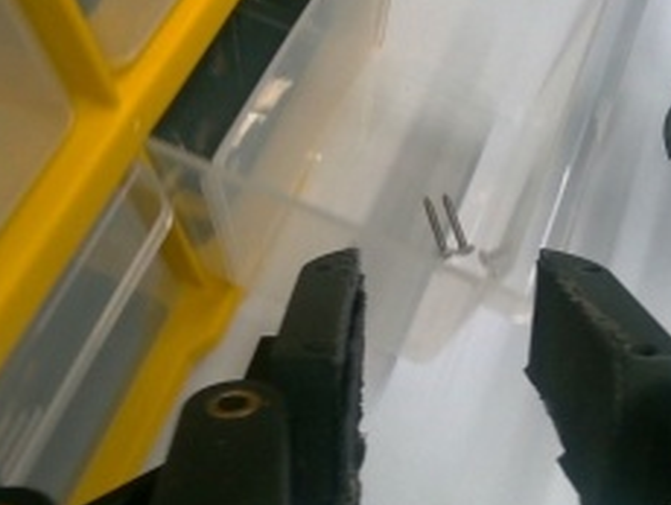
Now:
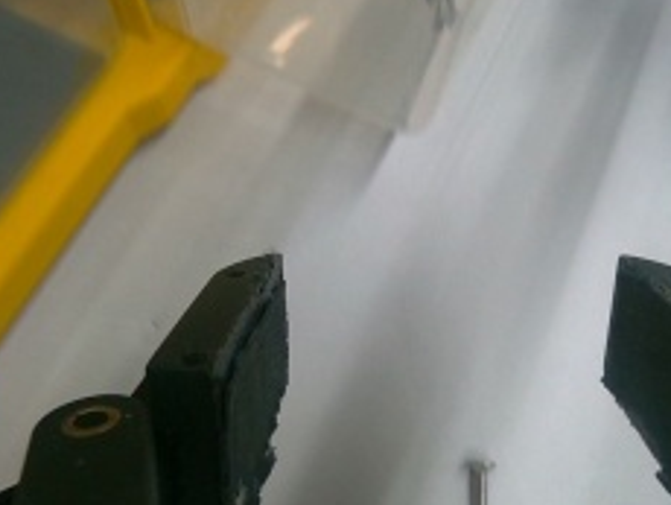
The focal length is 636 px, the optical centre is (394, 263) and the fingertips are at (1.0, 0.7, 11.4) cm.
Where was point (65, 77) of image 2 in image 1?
[141, 329]
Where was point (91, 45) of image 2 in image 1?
[157, 298]
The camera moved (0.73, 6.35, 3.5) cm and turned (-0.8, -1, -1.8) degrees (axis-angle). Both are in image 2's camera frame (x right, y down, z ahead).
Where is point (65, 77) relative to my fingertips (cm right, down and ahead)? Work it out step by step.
Match in image 1: (141, 329)
Lens distortion: small
Corrected for the turn = (141, 329) rotated by (0.8, 1, 1.8) degrees = (152, 312)
Disparity in y = 312 - 77 = 235 px
Pixels from centre = 312 - 263 = 49 px
Depth = (focal length × move down - pixels from centre × move ahead) / disparity = (636 × 6.35 - 49 × 3.5) / 235 = (4038.6 - 171.5) / 235 = 3867.1 / 235 = 16.5 cm
Right of the camera = (x - centre x) × depth / focal length = (65 - 394) × 16.5 / 636 = -8.5 cm
Down from the camera = (y - centre y) × depth / focal length = (77 - 263) × 16.5 / 636 = -4.8 cm
From the fingertips = (right, down, depth) - fingertips = (-8.5, -4.8, 16.5) - (1.0, 0.7, 11.4) = (-9.5, -5.5, 5.1) cm
Between the fingers? no
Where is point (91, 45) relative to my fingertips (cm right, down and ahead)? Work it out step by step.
Match in image 1: (157, 298)
Lens distortion: small
Corrected for the turn = (157, 298) rotated by (0.8, 1, 1.8) degrees = (169, 282)
Disparity in y = 282 - 45 = 237 px
Pixels from centre = 282 - 263 = 19 px
Depth = (focal length × move down - pixels from centre × move ahead) / disparity = (636 × 6.35 - 19 × 3.5) / 237 = (4038.6 - 66.5) / 237 = 3972.1 / 237 = 16.8 cm
Right of the camera = (x - centre x) × depth / focal length = (91 - 394) × 16.8 / 636 = -8.0 cm
Down from the camera = (y - centre y) × depth / focal length = (45 - 263) × 16.8 / 636 = -5.8 cm
From the fingertips = (right, down, depth) - fingertips = (-8.0, -5.8, 16.8) - (1.0, 0.7, 11.4) = (-9.0, -6.5, 5.4) cm
Between the fingers? no
